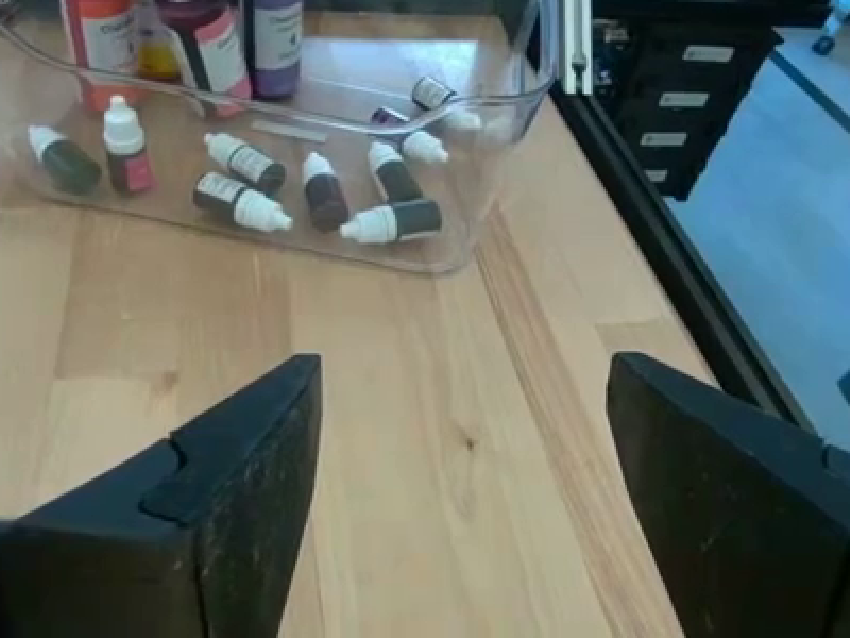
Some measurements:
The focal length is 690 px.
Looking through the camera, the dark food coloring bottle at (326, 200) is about 318 mm away.
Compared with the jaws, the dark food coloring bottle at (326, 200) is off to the left.
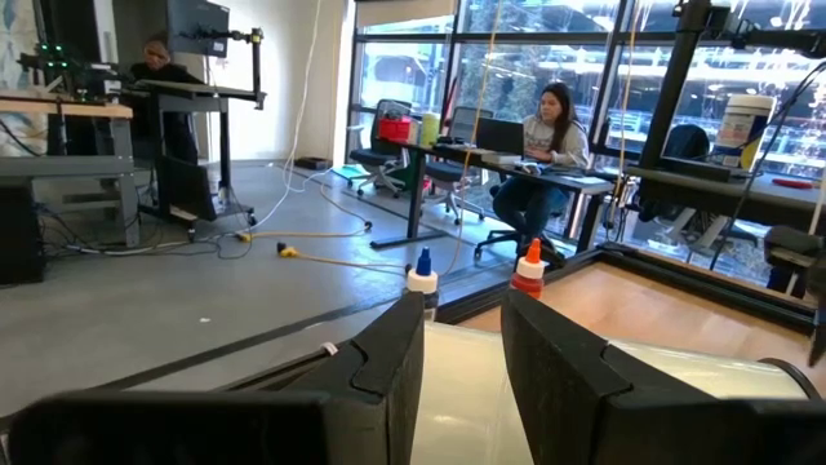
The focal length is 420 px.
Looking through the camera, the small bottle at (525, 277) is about 430 mm away.
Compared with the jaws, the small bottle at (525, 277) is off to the right.
